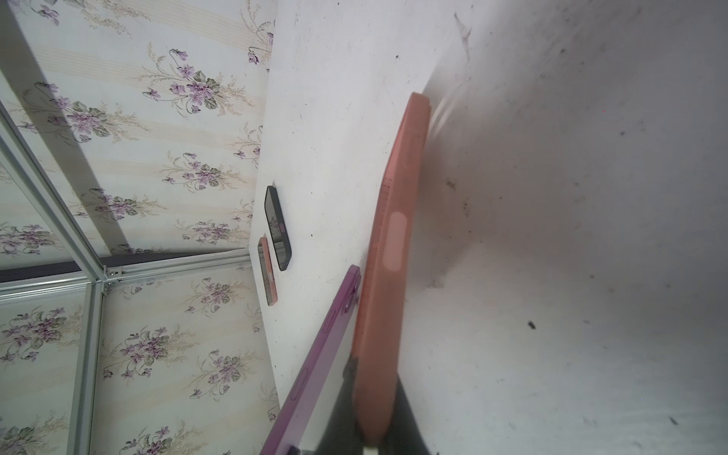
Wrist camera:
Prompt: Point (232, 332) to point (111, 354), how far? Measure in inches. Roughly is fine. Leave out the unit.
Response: 11

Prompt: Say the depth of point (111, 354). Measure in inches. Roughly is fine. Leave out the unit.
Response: 25

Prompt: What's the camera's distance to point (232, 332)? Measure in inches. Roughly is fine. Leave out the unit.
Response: 31

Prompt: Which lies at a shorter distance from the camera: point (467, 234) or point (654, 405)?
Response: point (654, 405)

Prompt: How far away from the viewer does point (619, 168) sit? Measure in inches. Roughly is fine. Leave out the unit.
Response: 4

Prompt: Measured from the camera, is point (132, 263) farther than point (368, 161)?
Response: Yes

